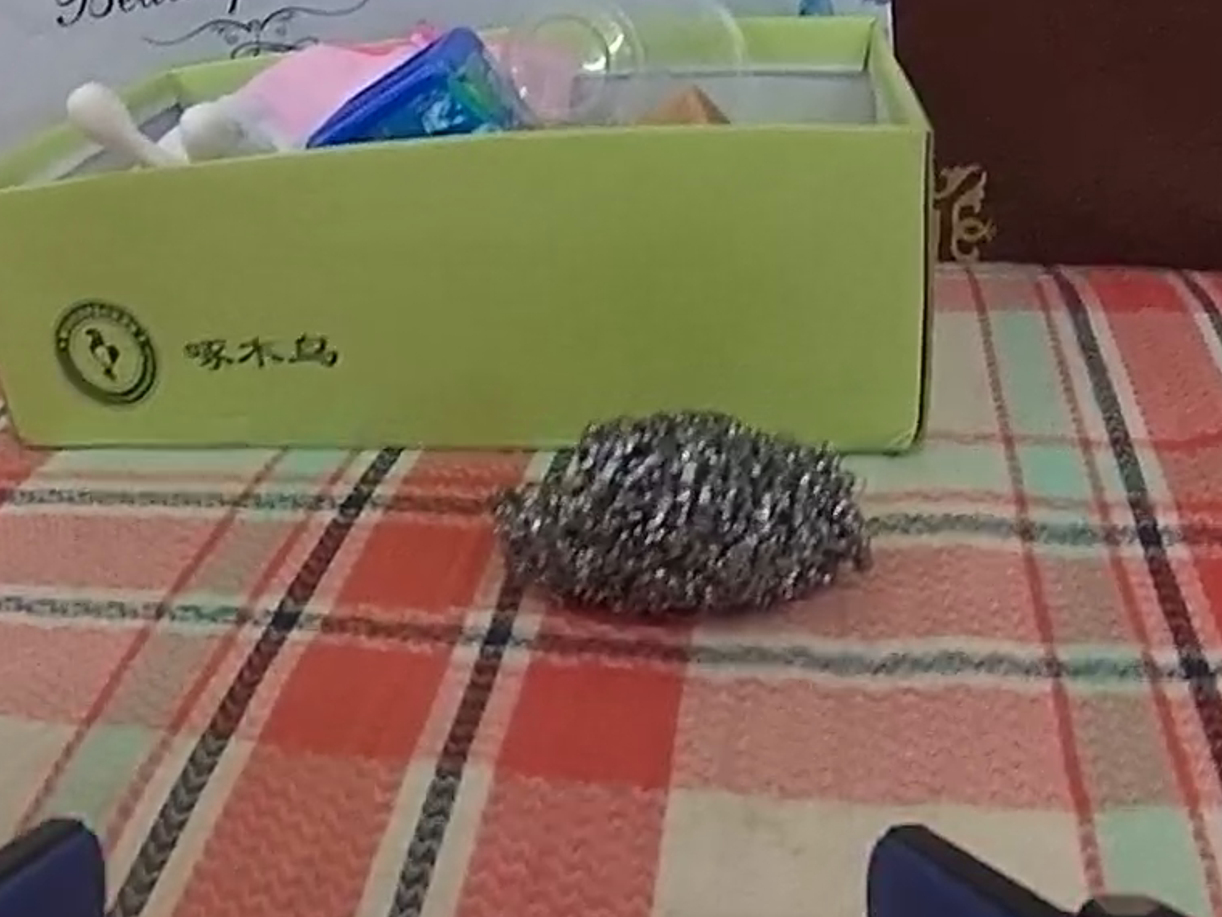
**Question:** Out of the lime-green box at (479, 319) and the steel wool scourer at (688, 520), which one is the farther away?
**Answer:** the lime-green box

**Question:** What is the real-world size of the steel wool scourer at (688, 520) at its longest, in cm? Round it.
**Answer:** 8 centimeters

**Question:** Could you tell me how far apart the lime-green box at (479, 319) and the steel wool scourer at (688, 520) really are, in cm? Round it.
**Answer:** 10 centimeters

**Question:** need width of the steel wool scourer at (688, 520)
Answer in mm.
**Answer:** 43 millimeters

